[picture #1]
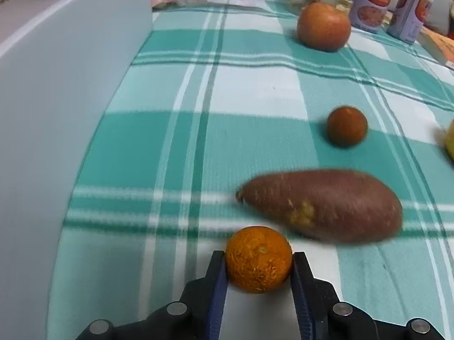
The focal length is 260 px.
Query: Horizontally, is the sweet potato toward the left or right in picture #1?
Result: Right.
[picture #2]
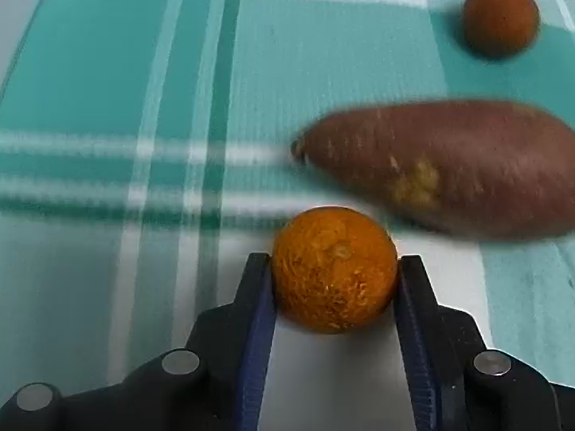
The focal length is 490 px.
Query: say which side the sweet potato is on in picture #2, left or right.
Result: Right.
